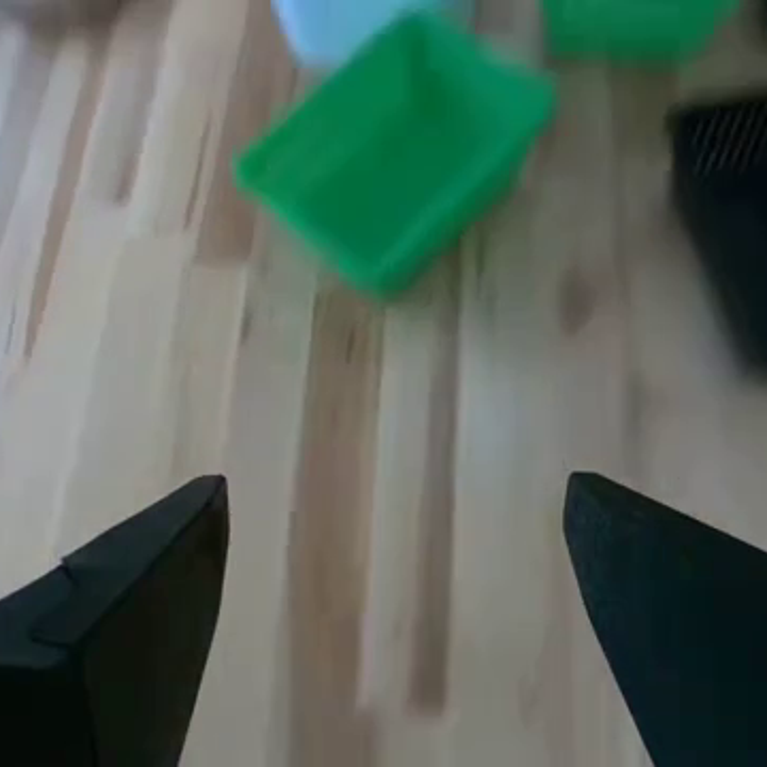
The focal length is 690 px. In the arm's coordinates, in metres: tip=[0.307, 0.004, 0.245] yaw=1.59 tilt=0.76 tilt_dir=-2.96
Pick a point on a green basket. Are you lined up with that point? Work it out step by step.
Green basket: pixel (393, 137)
Where the gripper would land if lowered straight down: (442, 626)
Offset right in the image ≈ -0.015 m
Offset up in the image ≈ 0.303 m
Image right, in the arm's axes = (cos(yaw), sin(yaw)) = (cos(1.59), sin(1.59)) = (-0.019, 1.000)
Image up, in the arm's axes = (-sin(yaw), cos(yaw)) = (-1.000, -0.019)
Move = offset right × image right + offset up × image up = -0.015 × (-0.019, 1.000) + 0.303 × (-1.000, -0.019) = (-0.303, -0.021) m
Goal = tip + move = (0.307, 0.004) + (-0.303, -0.021) = (0.004, -0.017) m
Length of the move = √((-0.303)² + (-0.021)²) = 0.304 m
Lined up (within 0.02 m)? 0.304 ≥ 0.02, so no
